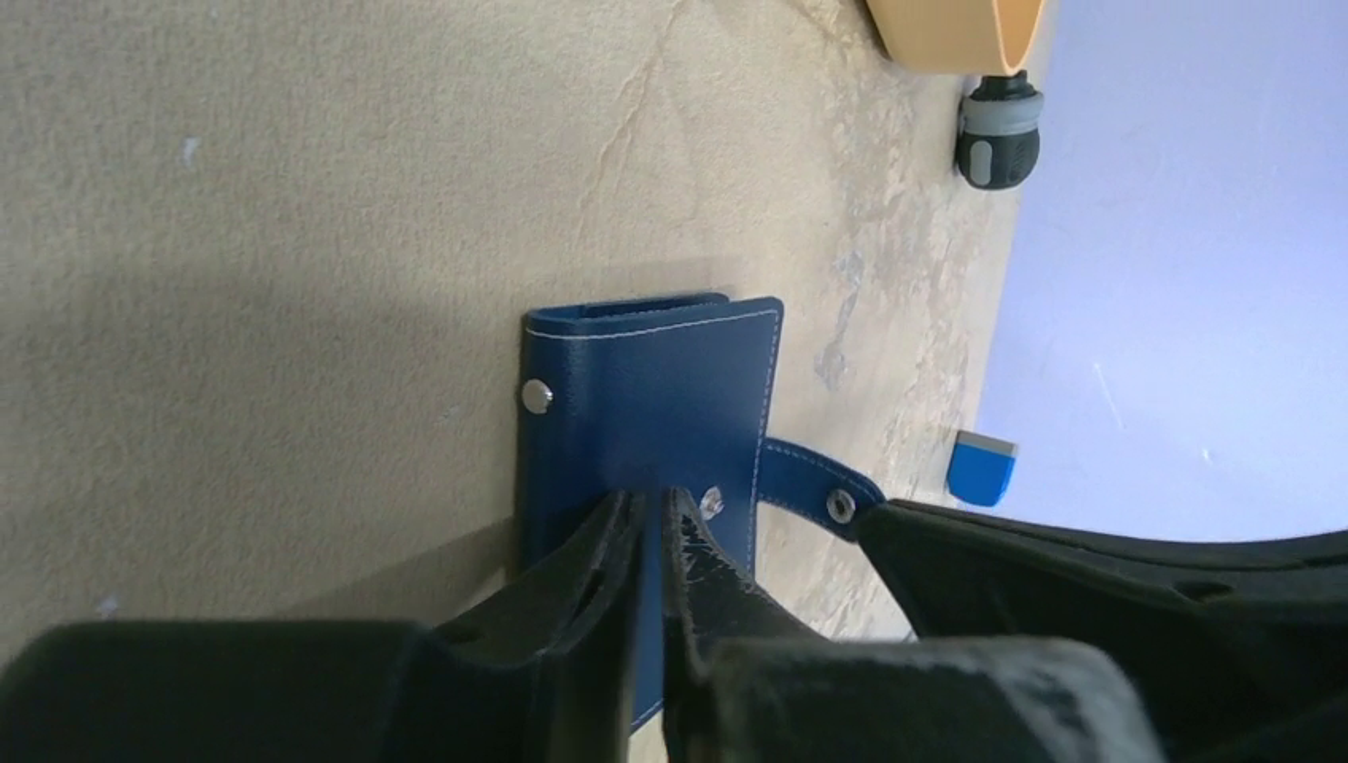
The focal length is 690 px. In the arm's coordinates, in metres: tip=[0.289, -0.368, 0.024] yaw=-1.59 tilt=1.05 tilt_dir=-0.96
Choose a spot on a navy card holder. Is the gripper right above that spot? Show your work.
Navy card holder: at (647, 372)
Spot straight below the gripper: (584, 482)
Error right in the image: about 0.004 m
Error up in the image: about 0.028 m
Image right, in the arm's axes = (cos(yaw), sin(yaw)) = (cos(-1.59), sin(-1.59)) = (-0.019, -1.000)
Image up, in the arm's axes = (-sin(yaw), cos(yaw)) = (1.000, -0.019)
Move = error right * image right + error up * image up = 0.004 * (-0.019, -1.000) + 0.028 * (1.000, -0.019) = (0.028, -0.005) m
Goal = tip + move = (0.289, -0.368) + (0.028, -0.005) = (0.317, -0.373) m
Length of the move = sqrt(0.028^2 + (-0.005)^2) = 0.028 m
Lined up (within 0.02 m)? 0.028 >= 0.02, so no
